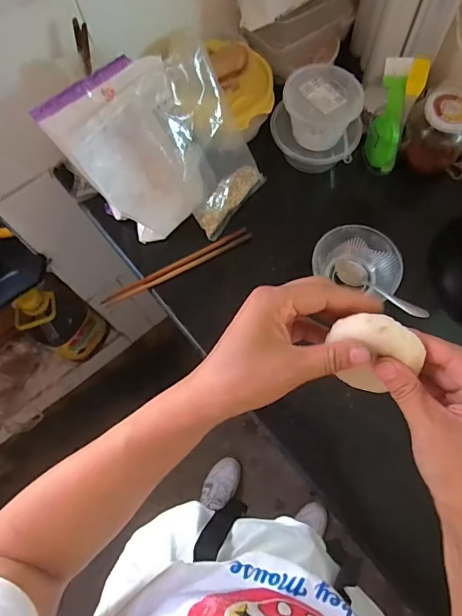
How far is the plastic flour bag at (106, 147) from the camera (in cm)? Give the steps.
Edge pixels: (71, 85), (187, 218)
Physical size across the view ≈ 22.9 cm
Size in pixels = √((187 − 71)² + (218 − 85)²) = 176 px
Focal length ≈ 420 px
Depth = focal length × physical size ÷ size in pixels = 420 × 22.9 ÷ 176 = 54.6 cm
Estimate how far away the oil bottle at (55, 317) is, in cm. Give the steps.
Edge pixels: (23, 293), (95, 354)
Physical size across the view ≈ 24.3 cm
Size in pixels = √((95 − 23)² + (354 − 293)²) = 94 px
Depth = focal length × physical size ÷ size in pixels = 420 × 24.3 ÷ 94 = 108.6 cm
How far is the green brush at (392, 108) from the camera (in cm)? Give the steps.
Edge pixels: (401, 58), (376, 171)
Physical size across the view ≈ 17.6 cm
Size in pixels = √((401 − 376)² + (171 − 58)²) = 116 px
Depth = focal length × physical size ÷ size in pixels = 420 × 17.6 ÷ 116 = 63.7 cm
